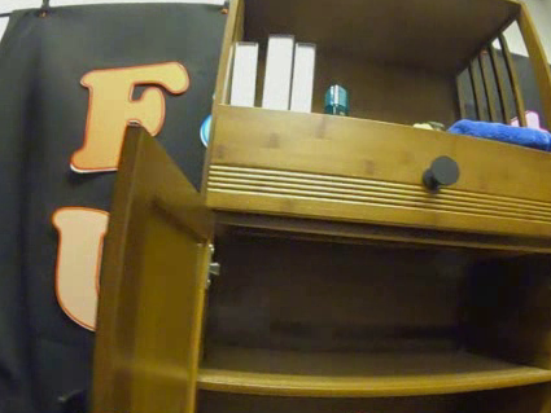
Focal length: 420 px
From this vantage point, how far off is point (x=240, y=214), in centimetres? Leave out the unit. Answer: 47.3
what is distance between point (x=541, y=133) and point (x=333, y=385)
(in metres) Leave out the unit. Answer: 0.535
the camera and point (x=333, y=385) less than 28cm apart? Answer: no
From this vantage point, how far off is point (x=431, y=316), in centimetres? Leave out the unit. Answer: 79.5
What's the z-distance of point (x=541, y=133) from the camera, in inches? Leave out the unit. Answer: 22.2
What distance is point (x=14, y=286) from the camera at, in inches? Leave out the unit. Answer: 31.8
